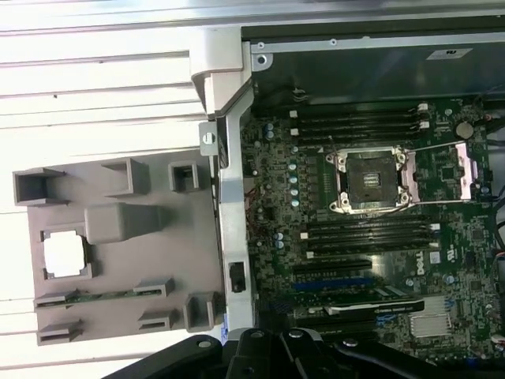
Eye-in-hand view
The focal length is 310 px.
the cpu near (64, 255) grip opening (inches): 1.8
